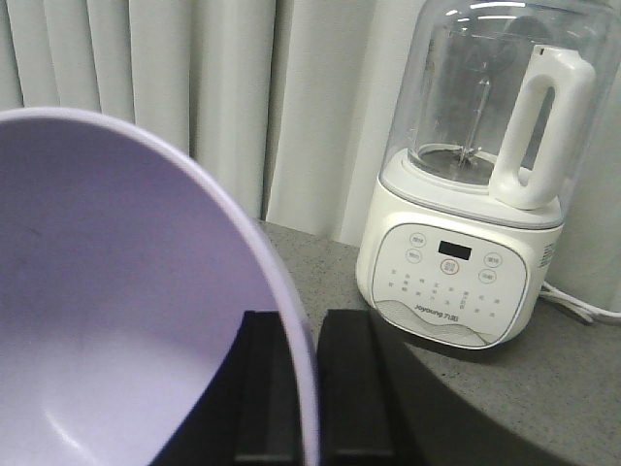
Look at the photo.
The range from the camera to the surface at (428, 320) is 51.4 cm.
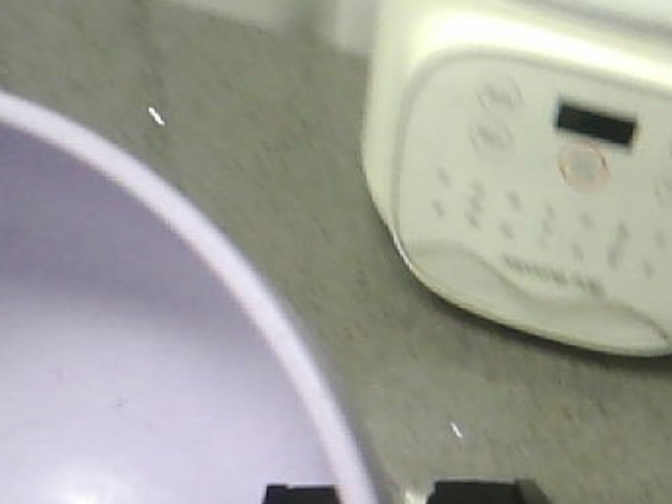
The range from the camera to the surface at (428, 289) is 47.1 cm.
